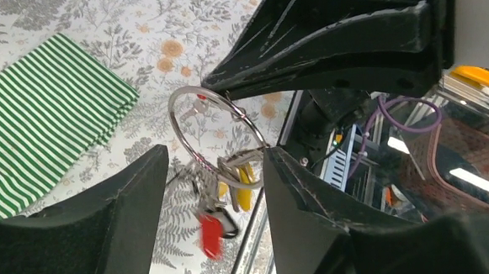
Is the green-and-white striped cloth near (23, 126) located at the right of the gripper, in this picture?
no
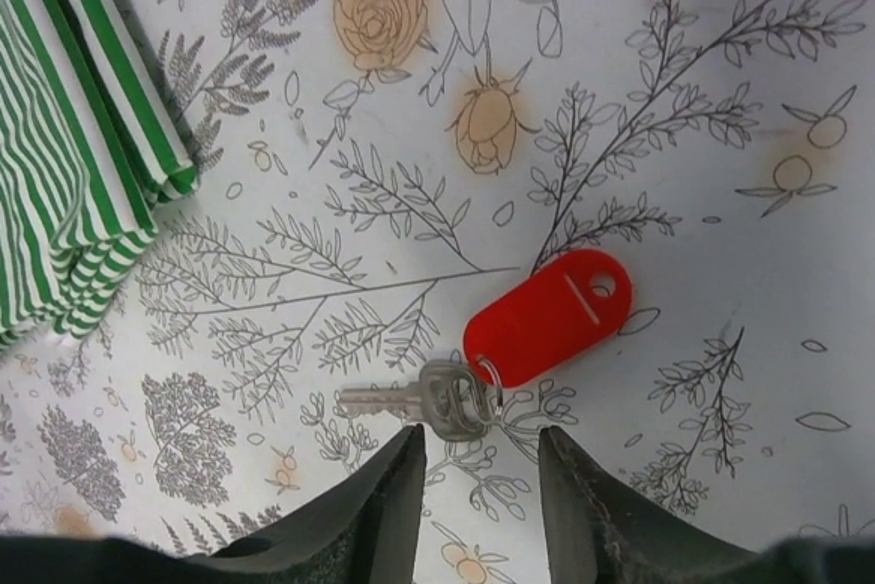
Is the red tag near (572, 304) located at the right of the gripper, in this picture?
yes
